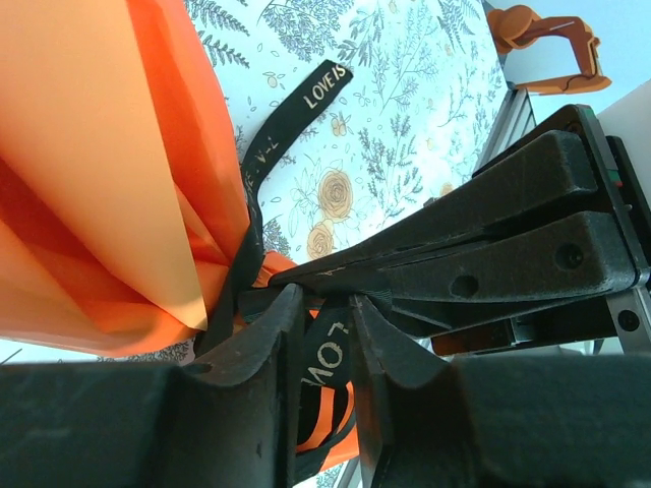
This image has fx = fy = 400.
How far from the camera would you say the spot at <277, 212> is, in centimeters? approx. 26.3 centimeters
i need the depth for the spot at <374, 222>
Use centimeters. approx. 34.0 centimeters
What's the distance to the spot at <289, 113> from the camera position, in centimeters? approx. 26.9 centimeters
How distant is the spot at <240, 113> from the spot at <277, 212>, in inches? approx. 2.6 inches
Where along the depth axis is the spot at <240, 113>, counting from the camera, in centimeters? approx. 24.2 centimeters
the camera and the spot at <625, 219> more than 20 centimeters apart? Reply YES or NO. NO
